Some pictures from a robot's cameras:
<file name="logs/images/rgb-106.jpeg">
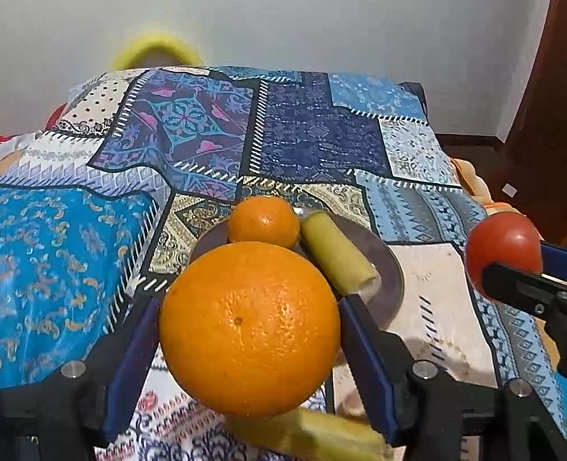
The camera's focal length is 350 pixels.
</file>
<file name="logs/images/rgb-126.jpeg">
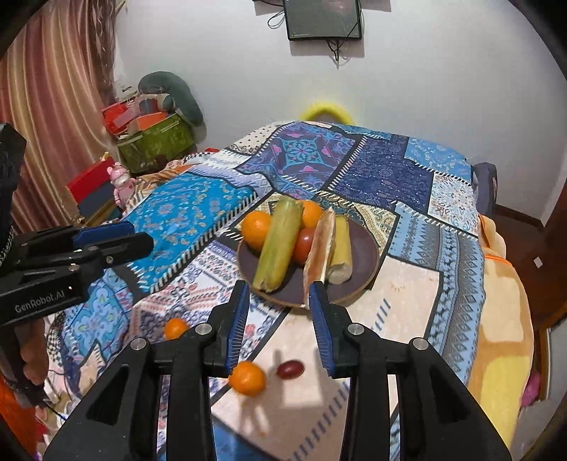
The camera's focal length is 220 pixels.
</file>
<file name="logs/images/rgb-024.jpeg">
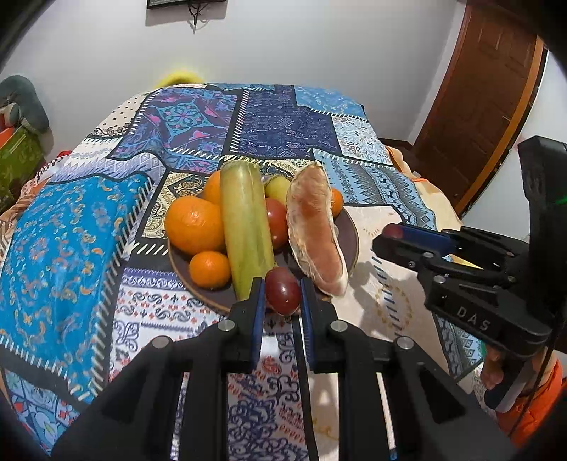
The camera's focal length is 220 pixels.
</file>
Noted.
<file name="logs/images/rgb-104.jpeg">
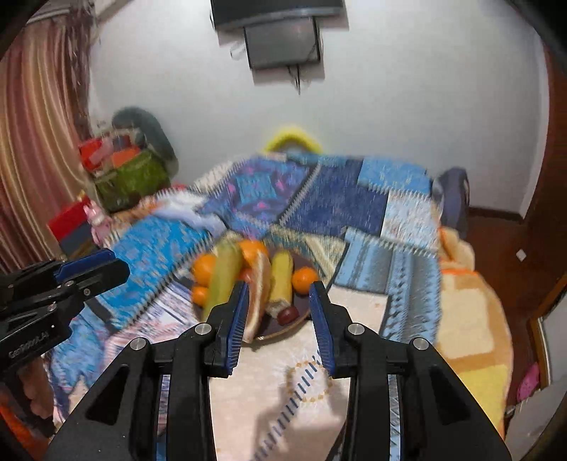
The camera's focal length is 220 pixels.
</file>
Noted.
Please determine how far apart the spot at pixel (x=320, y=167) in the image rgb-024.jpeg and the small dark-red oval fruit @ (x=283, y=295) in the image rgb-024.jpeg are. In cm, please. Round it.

10cm

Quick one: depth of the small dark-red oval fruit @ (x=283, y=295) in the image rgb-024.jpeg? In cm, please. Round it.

11cm

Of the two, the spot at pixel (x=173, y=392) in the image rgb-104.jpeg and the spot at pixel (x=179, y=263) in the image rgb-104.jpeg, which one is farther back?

the spot at pixel (x=179, y=263) in the image rgb-104.jpeg

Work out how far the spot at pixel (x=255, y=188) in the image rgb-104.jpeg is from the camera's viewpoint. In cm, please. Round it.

53cm

